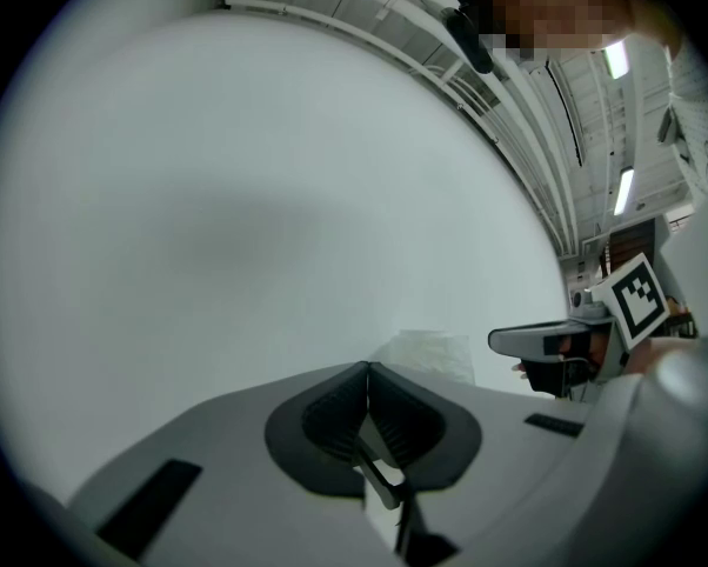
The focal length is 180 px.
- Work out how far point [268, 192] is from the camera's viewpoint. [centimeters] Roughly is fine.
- Approx. 17 cm.
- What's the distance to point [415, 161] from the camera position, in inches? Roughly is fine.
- Approx. 12 in.
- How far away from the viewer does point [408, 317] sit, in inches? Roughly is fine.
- Approx. 9 in.
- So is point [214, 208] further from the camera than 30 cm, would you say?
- No.
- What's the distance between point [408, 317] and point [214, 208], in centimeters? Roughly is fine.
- Approx. 25 cm.
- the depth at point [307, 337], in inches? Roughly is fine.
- Approx. 6 in.
